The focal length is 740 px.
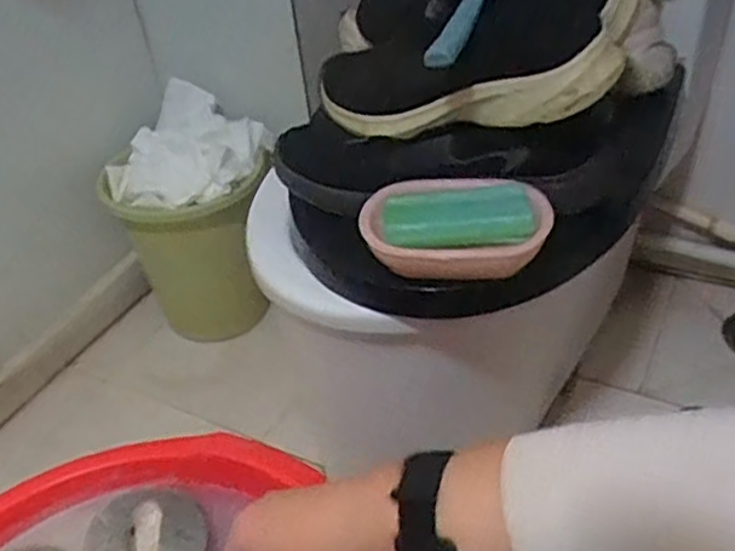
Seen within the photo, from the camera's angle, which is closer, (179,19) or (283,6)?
(283,6)

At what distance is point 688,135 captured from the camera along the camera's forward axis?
1.01 meters

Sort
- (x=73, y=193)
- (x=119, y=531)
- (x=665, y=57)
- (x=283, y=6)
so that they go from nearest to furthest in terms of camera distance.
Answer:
1. (x=119, y=531)
2. (x=665, y=57)
3. (x=283, y=6)
4. (x=73, y=193)

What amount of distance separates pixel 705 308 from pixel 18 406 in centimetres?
110.1

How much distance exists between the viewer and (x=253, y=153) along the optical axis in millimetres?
1122

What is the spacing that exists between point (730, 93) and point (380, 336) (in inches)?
24.31

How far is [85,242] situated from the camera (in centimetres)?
118.8

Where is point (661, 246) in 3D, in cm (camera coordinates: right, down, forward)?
(48.5, -4.8, 121.4)

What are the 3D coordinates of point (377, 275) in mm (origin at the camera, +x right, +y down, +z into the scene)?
(8, 0, 619)

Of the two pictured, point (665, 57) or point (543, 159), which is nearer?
point (543, 159)

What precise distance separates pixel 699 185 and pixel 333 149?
0.70 meters

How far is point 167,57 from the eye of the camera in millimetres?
1232

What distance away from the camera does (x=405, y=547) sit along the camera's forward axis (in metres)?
0.37

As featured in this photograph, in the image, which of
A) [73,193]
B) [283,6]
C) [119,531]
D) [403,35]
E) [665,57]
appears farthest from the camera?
[73,193]

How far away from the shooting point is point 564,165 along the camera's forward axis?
23.72 inches

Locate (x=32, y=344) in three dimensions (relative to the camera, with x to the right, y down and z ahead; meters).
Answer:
(-0.524, 0.108, 1.156)

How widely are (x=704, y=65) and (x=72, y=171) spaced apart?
0.91m

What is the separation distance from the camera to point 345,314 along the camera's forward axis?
62.9 centimetres

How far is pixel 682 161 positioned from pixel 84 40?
88.4 centimetres

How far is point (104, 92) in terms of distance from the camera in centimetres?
113.5

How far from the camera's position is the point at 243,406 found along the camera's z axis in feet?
3.51

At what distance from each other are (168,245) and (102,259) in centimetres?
21.0
